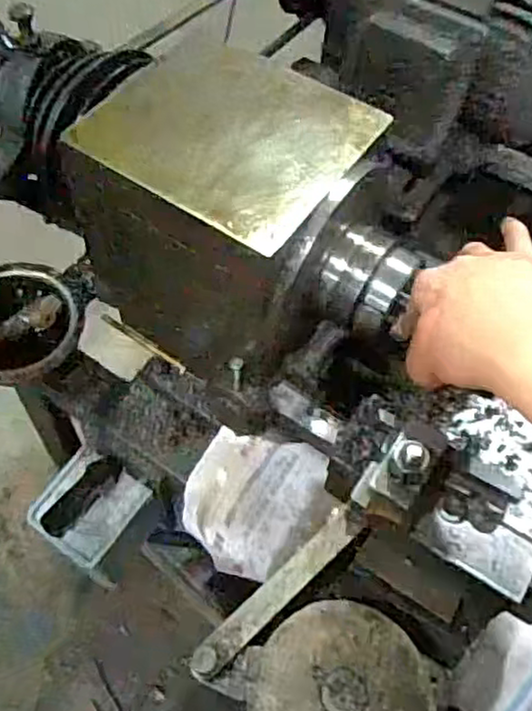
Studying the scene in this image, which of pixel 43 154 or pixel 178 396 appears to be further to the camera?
pixel 178 396

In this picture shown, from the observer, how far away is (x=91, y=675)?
123.2 cm

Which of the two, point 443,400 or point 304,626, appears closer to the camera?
point 304,626

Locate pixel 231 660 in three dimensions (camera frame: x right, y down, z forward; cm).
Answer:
(-2.0, 17.7, 41.3)

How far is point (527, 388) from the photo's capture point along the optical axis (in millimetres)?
343

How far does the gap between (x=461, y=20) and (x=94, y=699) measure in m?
1.181

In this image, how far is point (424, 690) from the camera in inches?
16.02

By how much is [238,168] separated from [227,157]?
1.2cm

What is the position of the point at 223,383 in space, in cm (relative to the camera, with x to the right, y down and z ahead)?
(-3.4, 2.1, 54.7)

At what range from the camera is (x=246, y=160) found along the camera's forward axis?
45.5 cm

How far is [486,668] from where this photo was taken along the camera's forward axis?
56.6 centimetres

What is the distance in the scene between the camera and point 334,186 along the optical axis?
0.441m

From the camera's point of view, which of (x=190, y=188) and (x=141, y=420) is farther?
(x=141, y=420)

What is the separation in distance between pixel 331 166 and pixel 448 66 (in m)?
0.229

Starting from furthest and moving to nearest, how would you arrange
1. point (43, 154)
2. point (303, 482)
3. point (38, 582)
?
point (38, 582)
point (303, 482)
point (43, 154)

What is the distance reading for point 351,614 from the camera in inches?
16.84

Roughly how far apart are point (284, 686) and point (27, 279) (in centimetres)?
44.4

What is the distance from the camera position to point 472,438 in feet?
1.509

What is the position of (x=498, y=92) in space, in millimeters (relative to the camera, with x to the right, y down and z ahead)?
(220, -250, 650)

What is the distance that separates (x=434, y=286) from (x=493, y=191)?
54.5 centimetres

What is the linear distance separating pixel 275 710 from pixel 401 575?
114mm

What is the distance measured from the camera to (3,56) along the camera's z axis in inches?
21.28

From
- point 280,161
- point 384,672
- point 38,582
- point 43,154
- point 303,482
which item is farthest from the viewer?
point 38,582
